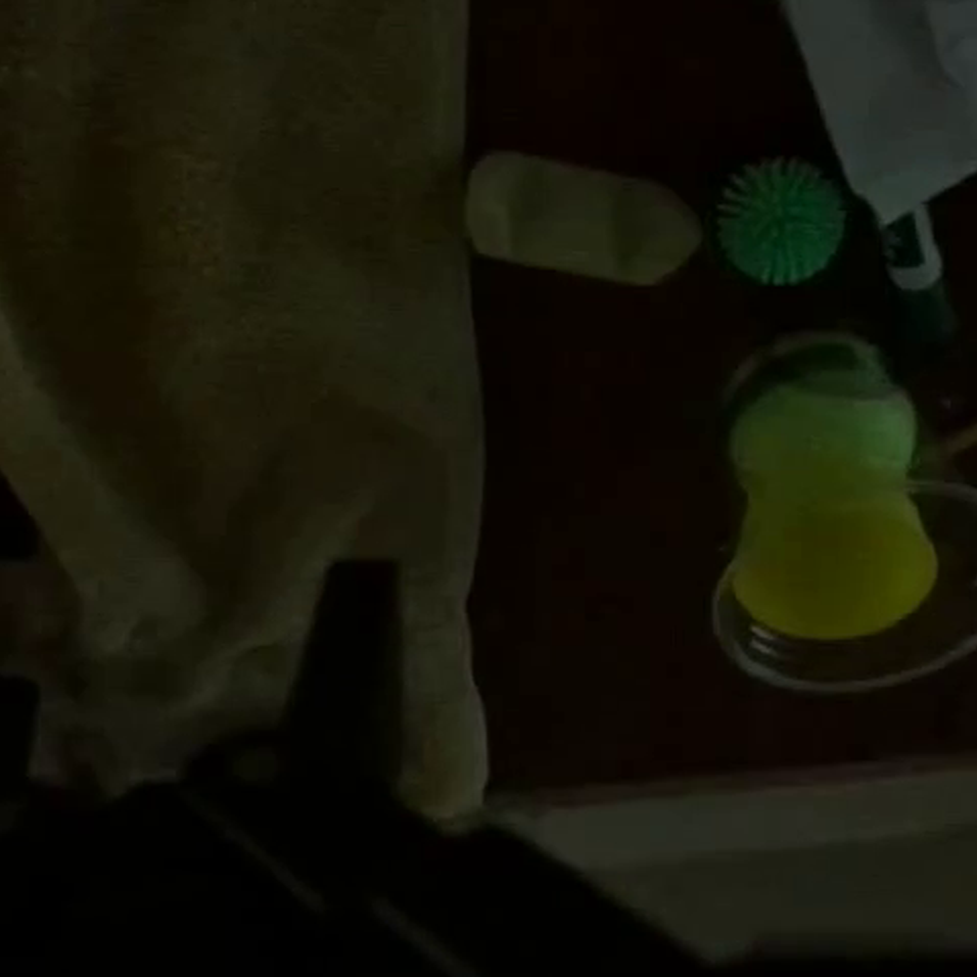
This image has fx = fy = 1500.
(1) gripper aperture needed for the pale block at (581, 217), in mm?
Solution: approx. 33mm
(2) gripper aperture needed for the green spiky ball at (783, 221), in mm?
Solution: approx. 39mm
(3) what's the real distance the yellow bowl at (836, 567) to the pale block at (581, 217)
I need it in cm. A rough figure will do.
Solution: approx. 13cm
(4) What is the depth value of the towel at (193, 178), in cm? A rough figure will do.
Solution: approx. 43cm
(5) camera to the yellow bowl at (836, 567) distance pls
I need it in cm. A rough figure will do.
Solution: approx. 45cm
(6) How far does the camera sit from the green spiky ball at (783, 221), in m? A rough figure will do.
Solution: approx. 0.45m
